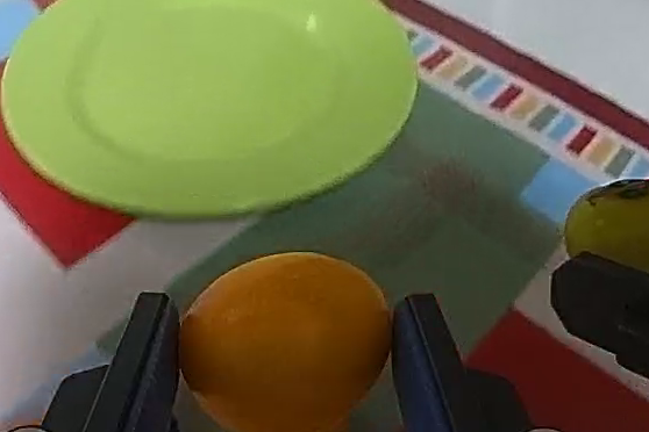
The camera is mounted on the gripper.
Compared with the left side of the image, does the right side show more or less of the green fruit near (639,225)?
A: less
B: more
B: more
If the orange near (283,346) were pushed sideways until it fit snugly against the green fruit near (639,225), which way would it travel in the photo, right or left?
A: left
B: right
B: right
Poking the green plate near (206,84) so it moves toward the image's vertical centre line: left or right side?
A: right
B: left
B: left
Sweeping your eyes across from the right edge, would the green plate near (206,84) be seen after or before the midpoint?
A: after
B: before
A: after
